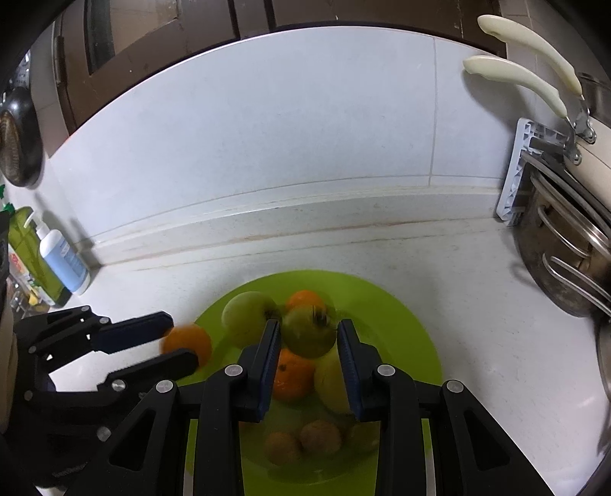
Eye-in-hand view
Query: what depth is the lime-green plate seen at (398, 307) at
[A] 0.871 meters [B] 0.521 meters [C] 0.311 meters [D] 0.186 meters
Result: D
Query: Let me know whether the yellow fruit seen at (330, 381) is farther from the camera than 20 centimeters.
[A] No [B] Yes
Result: A
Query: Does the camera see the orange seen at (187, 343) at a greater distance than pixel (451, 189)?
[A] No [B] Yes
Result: A
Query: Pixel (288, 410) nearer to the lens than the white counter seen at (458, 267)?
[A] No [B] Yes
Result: B
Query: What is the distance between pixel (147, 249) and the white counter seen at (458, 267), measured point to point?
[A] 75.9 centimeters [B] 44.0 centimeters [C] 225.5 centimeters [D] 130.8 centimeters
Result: B
